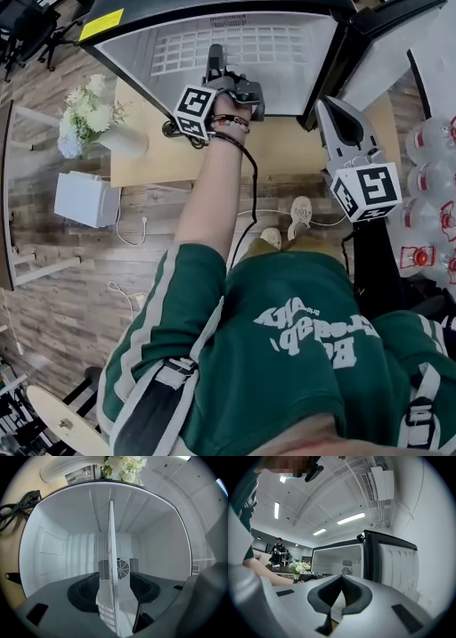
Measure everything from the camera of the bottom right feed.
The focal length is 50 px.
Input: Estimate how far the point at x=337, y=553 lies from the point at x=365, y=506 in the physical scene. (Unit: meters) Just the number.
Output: 2.61
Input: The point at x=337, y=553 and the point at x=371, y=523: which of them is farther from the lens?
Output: point at x=371, y=523
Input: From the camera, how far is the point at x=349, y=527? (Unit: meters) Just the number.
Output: 3.15
